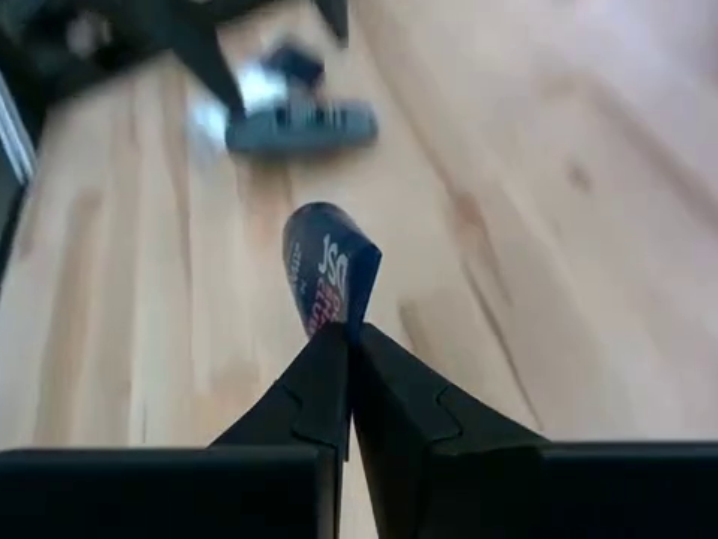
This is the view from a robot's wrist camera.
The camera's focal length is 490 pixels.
Is it the case that point [575, 324] is closer to the camera than point [65, 169]?
A: Yes
B: No

A

Is point [255, 156] at a shallower depth than point [461, 375]?
A: No
B: Yes

A

At what distance from the camera does point [169, 228] appear?
A: 56.2 cm
B: 84.1 cm
C: 37.5 cm

C

How far is point [71, 223] from me, looking through this camera?
A: 184.6 cm
B: 87.7 cm
C: 19.8 cm
D: 41.6 cm

D

please estimate depth for point [470, 54]
A: 55.5 cm
B: 39.0 cm
C: 78.9 cm

B

How far would I have to move to get from point [255, 156] to point [470, 54] in a straight line?
A: 18.8 cm
B: 9.2 cm

A

